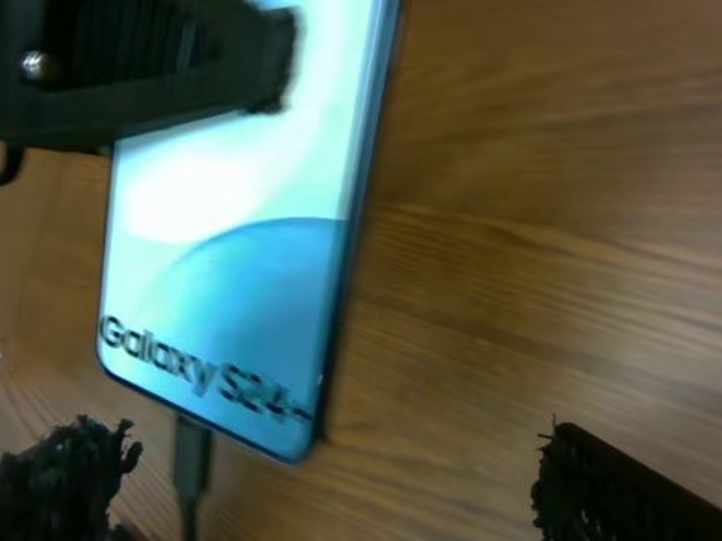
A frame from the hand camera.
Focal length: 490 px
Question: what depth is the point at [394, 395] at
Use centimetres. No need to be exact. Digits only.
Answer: 35

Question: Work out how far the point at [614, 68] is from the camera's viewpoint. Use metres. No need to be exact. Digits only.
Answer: 0.32

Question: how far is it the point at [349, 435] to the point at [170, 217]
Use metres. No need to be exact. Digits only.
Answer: 0.28

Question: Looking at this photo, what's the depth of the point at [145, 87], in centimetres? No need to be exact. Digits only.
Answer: 11

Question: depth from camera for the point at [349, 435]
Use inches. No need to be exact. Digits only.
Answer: 14

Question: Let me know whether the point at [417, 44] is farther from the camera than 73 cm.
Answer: No.

